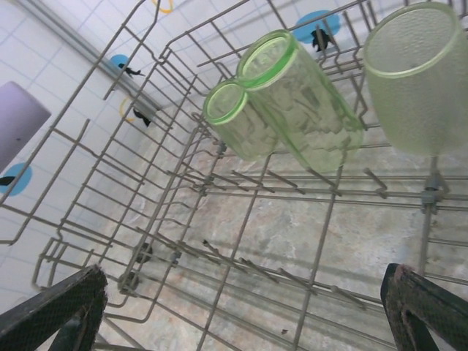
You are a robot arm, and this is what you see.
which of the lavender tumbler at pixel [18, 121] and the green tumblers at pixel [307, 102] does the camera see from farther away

The lavender tumbler

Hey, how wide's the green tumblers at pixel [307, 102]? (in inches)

2.8 inches

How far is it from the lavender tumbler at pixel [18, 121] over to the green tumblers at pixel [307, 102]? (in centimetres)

35.9 centimetres

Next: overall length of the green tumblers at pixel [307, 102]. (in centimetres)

16.2 centimetres

